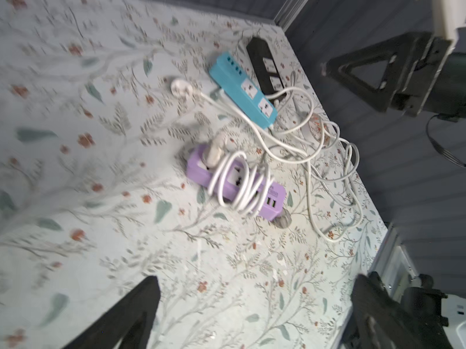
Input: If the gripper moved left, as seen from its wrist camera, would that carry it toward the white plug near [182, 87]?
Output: yes
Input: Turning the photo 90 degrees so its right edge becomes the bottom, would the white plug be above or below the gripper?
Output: above
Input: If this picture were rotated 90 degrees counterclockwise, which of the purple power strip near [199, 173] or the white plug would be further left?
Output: the white plug
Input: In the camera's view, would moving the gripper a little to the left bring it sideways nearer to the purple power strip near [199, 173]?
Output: yes
